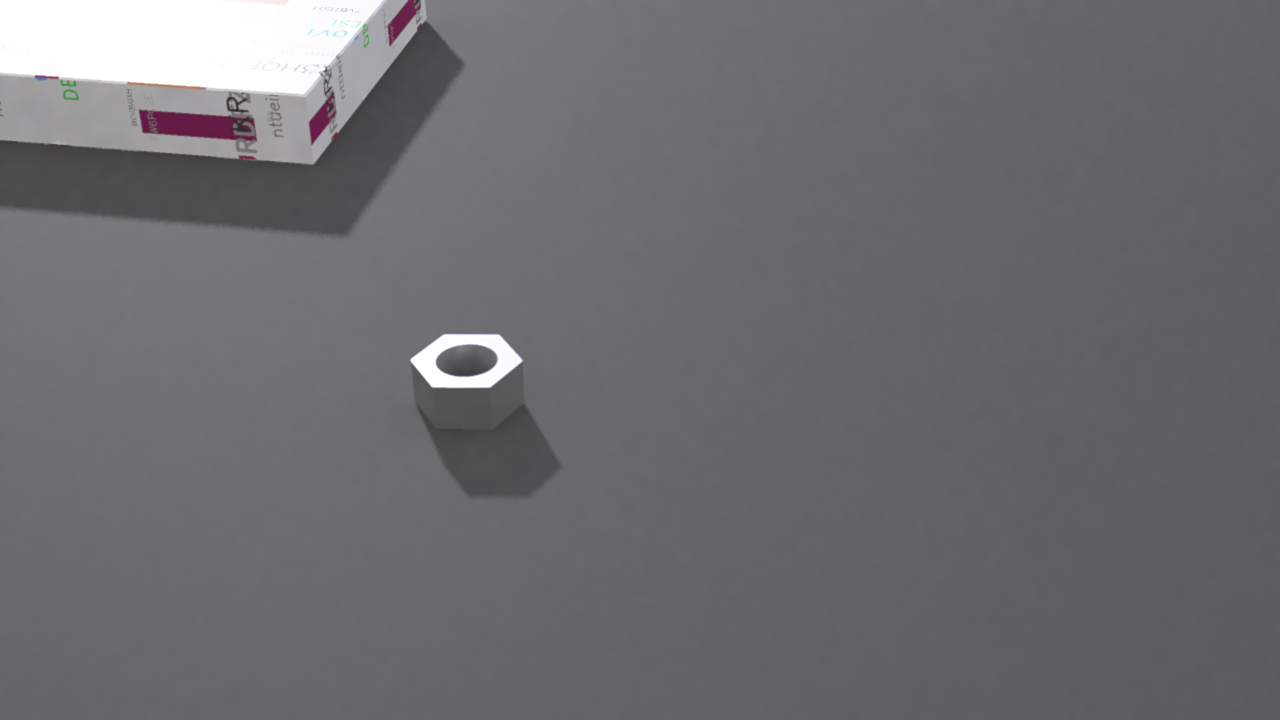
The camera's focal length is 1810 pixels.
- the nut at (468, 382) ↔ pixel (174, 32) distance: 9.6 inches.
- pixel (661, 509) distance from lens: 17.5 inches.
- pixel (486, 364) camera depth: 19.2 inches.
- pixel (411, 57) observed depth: 27.0 inches.
